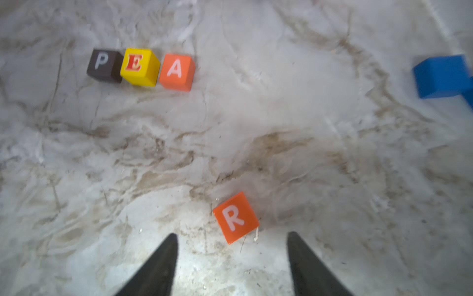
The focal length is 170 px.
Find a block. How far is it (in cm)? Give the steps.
Position in the image: (235, 216)
Edge pixels: (220, 226), (252, 209)
Span in the image = sqrt((252 - 220)^2 + (226 - 209)^2) = 36 px
Actual span: about 3.1 cm
Depth = focal length * actual span / span in the image = 170 * 3.1 / 36 = 14.6 cm
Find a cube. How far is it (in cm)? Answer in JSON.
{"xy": [176, 77], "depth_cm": 16.8}
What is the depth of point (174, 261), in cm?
9.0
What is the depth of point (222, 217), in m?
0.142
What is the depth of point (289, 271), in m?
0.143
